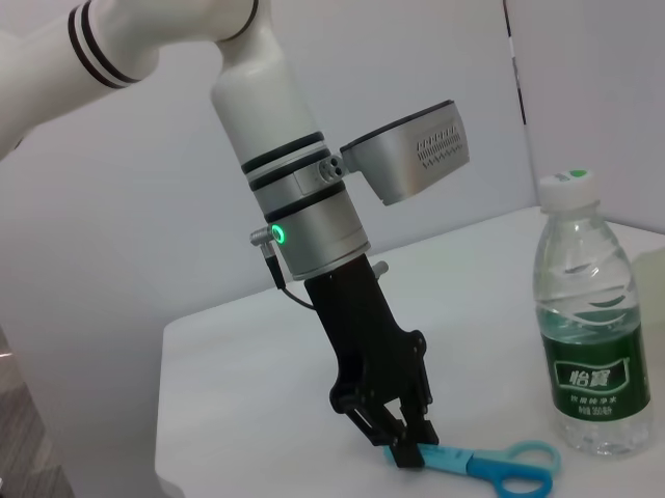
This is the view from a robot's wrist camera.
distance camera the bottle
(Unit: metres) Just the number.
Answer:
0.385
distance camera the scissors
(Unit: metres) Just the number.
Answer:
0.414
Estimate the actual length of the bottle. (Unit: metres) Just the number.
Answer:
0.181
